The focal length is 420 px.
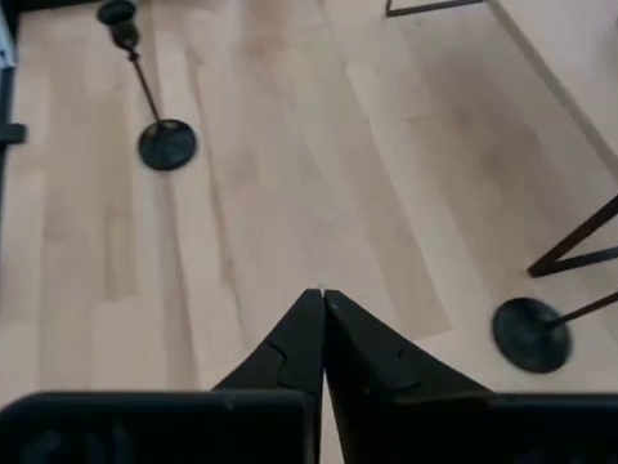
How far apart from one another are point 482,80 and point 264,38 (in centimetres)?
29.2

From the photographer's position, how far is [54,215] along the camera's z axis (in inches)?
16.73

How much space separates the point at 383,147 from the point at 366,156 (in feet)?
0.080

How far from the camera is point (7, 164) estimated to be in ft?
1.482

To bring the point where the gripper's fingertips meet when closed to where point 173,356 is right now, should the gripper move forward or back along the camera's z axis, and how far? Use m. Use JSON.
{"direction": "forward", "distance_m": 0.257}

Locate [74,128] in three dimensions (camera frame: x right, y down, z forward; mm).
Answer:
(-284, -125, 480)

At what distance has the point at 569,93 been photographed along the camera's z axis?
1.103 ft

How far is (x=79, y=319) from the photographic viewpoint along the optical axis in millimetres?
377

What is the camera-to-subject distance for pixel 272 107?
0.510 meters

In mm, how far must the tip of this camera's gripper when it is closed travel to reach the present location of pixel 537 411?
76

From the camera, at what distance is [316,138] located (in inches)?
19.33

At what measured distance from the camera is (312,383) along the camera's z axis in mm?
60

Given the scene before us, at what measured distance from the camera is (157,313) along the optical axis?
0.383 meters

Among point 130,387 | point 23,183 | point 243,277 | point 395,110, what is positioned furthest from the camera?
point 395,110

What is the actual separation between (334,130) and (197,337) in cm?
28.1

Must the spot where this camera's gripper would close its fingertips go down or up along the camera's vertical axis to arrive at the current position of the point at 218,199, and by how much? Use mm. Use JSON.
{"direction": "up", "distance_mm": 55}

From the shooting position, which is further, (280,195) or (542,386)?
(280,195)

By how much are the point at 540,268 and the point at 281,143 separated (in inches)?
11.71

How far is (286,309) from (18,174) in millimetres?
342

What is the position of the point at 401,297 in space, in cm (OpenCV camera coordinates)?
(8.7, 6.3, 40.6)

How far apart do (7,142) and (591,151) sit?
682 mm

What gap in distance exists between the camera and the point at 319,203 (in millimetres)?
450

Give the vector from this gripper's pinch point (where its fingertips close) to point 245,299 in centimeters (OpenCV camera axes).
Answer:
(-6.4, 4.6, 28.6)

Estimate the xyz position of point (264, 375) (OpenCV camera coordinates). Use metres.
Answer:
(-0.007, 0.022, 0.062)

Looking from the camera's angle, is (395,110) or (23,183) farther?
(395,110)

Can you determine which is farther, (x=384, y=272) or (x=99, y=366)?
(x=384, y=272)

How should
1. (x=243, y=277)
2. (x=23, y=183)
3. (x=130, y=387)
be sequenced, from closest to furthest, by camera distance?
(x=130, y=387) → (x=243, y=277) → (x=23, y=183)
